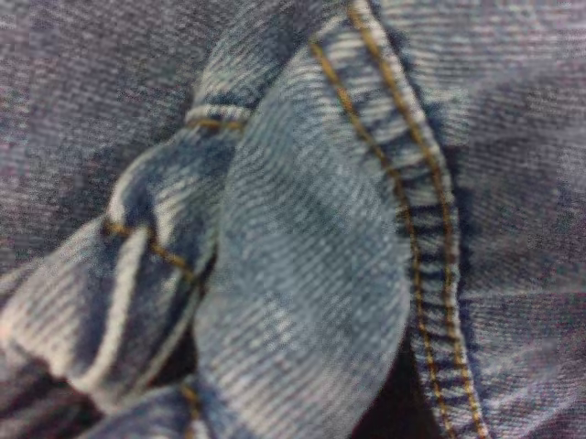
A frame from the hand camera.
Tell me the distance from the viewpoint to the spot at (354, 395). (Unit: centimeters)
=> I'd say 8.5 cm.
